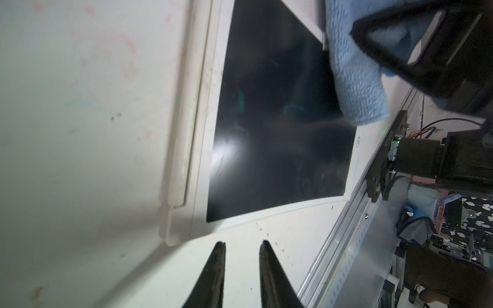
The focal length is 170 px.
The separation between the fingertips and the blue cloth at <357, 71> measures 16.0 centimetres.
